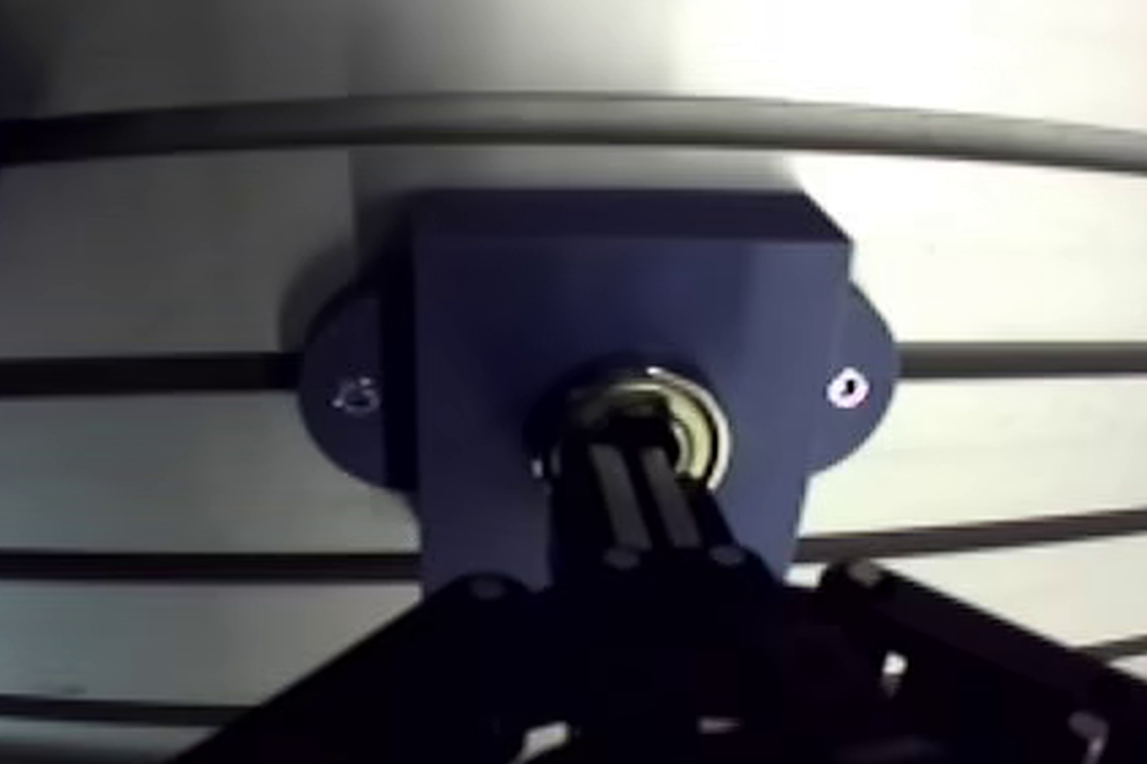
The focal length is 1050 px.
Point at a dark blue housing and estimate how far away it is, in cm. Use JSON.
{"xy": [629, 303], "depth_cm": 17.1}
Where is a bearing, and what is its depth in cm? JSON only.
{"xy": [686, 417], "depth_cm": 17.5}
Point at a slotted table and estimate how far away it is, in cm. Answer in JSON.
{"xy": [1091, 191], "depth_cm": 18.6}
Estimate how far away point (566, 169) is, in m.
0.184
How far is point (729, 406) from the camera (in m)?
0.181
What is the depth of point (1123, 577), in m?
0.242
